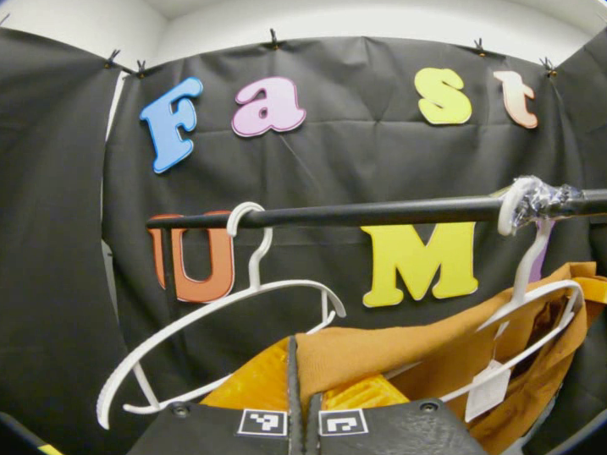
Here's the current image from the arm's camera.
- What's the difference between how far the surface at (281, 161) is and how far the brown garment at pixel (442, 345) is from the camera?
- ~54.8 centimeters
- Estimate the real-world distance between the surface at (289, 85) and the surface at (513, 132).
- ~68.3 centimeters
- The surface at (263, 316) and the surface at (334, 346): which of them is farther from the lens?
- the surface at (263, 316)
